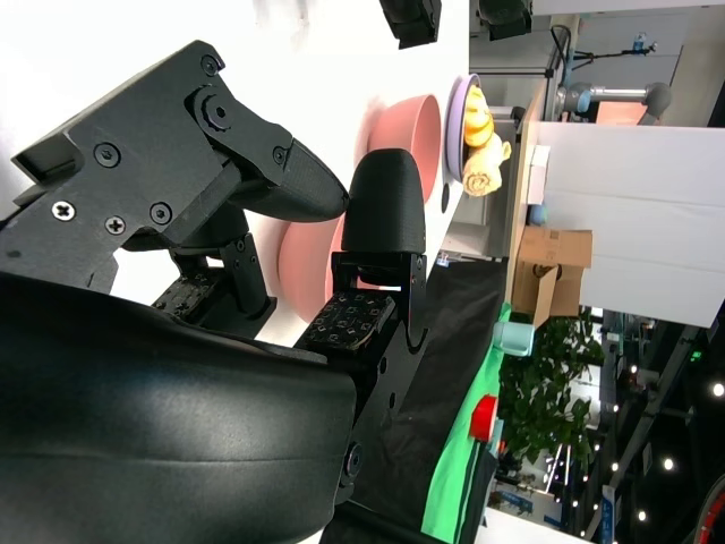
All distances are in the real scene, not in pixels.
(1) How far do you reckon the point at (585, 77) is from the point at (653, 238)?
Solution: 2.11 m.
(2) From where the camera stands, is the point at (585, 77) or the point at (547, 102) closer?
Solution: The point at (547, 102).
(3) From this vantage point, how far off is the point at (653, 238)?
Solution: 2.10 m.
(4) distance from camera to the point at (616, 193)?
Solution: 2.03 m.
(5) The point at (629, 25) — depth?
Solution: 3.32 m.
